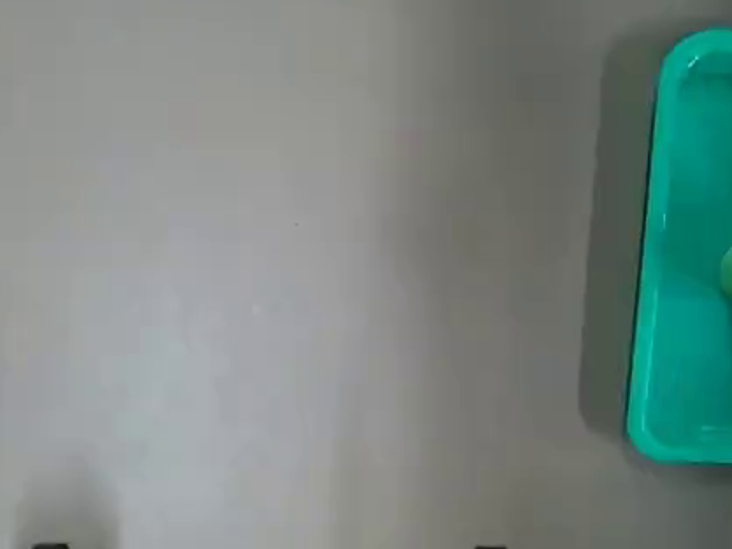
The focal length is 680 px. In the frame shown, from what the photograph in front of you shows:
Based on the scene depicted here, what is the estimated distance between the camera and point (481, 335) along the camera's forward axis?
1.885 ft

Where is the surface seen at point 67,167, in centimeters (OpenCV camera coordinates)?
(-24.4, -8.7, 54.6)

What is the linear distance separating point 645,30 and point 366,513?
45.1 cm

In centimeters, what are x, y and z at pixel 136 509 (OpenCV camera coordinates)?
(-20.2, 20.6, 56.8)

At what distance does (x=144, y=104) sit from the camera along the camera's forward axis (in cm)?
54.6

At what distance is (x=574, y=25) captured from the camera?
1.842 feet

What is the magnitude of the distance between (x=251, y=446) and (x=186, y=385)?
0.252ft

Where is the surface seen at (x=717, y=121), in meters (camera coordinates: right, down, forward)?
(0.276, -0.119, 0.571)

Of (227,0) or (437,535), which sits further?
(437,535)

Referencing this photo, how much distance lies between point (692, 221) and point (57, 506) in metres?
0.588

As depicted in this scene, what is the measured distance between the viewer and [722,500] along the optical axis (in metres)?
0.594

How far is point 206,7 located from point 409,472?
415 mm

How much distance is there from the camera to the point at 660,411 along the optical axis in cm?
57.7

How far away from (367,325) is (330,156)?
0.460 ft

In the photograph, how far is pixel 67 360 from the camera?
55.7cm

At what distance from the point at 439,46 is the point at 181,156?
22.2cm

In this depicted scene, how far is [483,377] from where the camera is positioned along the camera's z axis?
57.7 cm

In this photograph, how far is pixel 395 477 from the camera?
1.896 feet

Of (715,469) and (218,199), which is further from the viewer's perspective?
(715,469)

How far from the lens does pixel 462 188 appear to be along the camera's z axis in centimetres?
56.6
